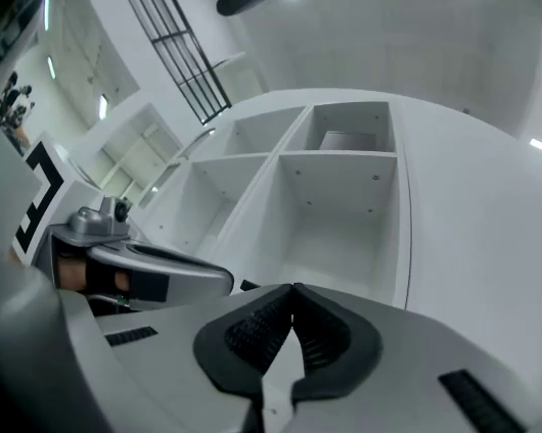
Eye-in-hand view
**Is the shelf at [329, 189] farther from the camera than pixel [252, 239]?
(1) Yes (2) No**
(1) Yes

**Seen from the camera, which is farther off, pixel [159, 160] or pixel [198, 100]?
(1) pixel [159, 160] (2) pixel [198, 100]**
(1) pixel [159, 160]

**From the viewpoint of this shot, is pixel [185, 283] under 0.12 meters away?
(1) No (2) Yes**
(2) Yes

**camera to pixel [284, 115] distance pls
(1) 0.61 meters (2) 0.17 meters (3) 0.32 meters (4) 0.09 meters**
(1) 0.61 meters

